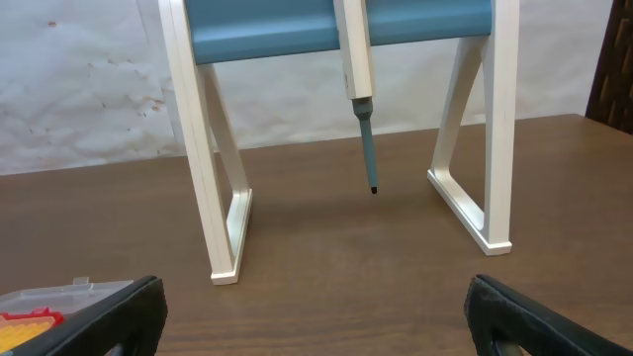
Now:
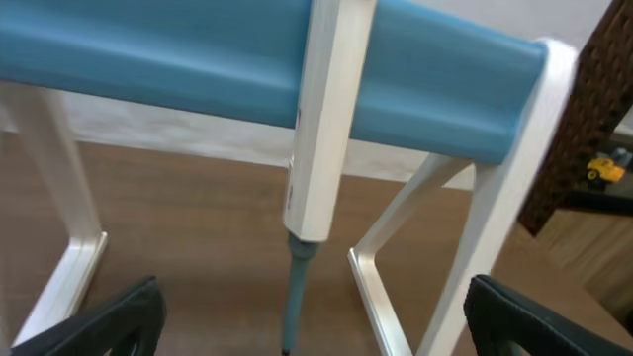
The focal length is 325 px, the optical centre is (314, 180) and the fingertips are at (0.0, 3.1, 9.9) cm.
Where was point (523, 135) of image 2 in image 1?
[495, 6]
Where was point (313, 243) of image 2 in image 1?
[365, 100]
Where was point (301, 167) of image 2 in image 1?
[344, 51]
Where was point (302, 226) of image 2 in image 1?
[355, 91]
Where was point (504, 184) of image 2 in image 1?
[495, 47]
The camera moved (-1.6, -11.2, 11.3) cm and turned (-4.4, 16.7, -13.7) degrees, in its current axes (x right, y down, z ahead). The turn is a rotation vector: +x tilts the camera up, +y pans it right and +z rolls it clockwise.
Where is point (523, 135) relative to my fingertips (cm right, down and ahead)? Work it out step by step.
Same point in image 1: (495, 6)
Lens distortion: small
Corrected for the turn = (495, 6) rotated by (4.4, -16.7, 13.7) degrees = (425, 31)
Disparity in y = 31 - 135 = -104 px
Pixels from centre = 31 - 180 = -149 px
Depth = (focal length * move down - pixels from centre * move ahead) / disparity = (325 * (-11.2) - (-149) * 11.3) / (-104) = (-3640 - (-1683.7)) / (-104) = -1956.3 / (-104) = 18.8 cm
Right of the camera = (x - centre x) * depth / focal length = (523 - 314) * 18.8 / 325 = 12.1 cm
Down from the camera = (y - centre y) * depth / focal length = (135 - 180) * 18.8 / 325 = -2.6 cm
Offset = (right, down, depth) - fingertips = (12.1, -2.6, 18.8) - (0.0, 3.1, 9.9) = (12.1, -5.7, 8.9) cm
Is that point where the fingertips would close? no
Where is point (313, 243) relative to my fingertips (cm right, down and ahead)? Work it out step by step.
Same point in image 1: (365, 100)
Lens distortion: small
Corrected for the turn = (365, 100) rotated by (4.4, -16.7, 13.7) degrees = (291, 77)
Disparity in y = 77 - 243 = -166 px
Pixels from centre = 77 - 180 = -103 px
Depth = (focal length * move down - pixels from centre * move ahead) / disparity = (325 * (-11.2) - (-103) * 11.3) / (-166) = (-3640 - (-1163.9)) / (-166) = -2476.1 / (-166) = 14.9 cm
Right of the camera = (x - centre x) * depth / focal length = (313 - 314) * 14.9 / 325 = 0.0 cm
Down from the camera = (y - centre y) * depth / focal length = (243 - 180) * 14.9 / 325 = 2.9 cm
Offset = (right, down, depth) - fingertips = (0.0, 2.9, 14.9) - (0.0, 3.1, 9.9) = (0.0, -0.2, 5.0) cm
Is that point where the fingertips would close? no
